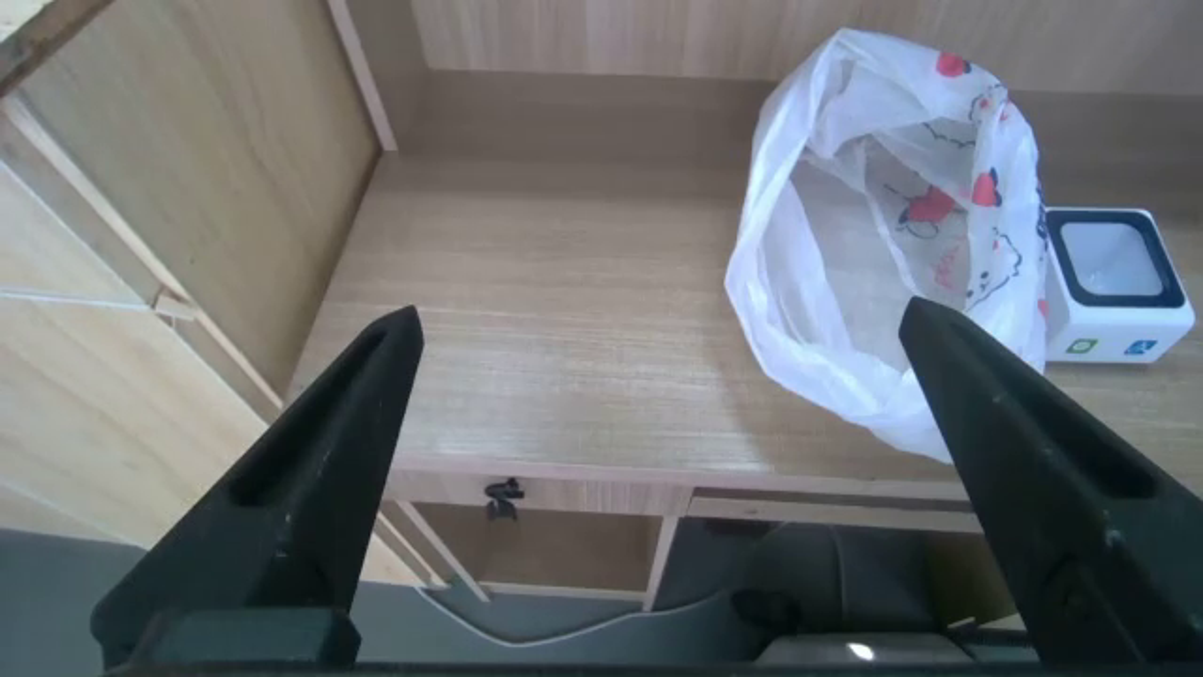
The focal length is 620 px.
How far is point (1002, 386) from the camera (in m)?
0.101
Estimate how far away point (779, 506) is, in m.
0.528
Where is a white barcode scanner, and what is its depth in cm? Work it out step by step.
Pixel: (1119, 264)
Opposite edges: (1120, 209), (1120, 363)
Span in the image = 363 − 209 = 154 px
Physical span ≈ 12.2 cm
Distance = focal length × physical span ÷ span in the image = 620 × 12.2 ÷ 154 = 49.1 cm
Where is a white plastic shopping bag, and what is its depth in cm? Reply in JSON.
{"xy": [884, 245], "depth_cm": 55.1}
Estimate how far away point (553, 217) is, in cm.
57.2
